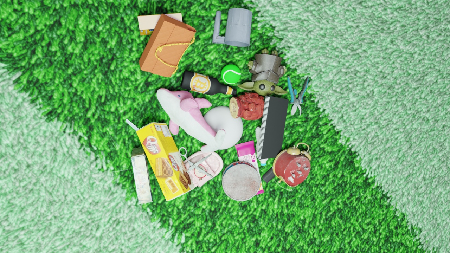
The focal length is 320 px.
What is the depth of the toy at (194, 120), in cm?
102.2
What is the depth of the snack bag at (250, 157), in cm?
113.6
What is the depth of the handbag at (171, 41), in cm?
96.1
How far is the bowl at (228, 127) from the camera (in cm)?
108.3
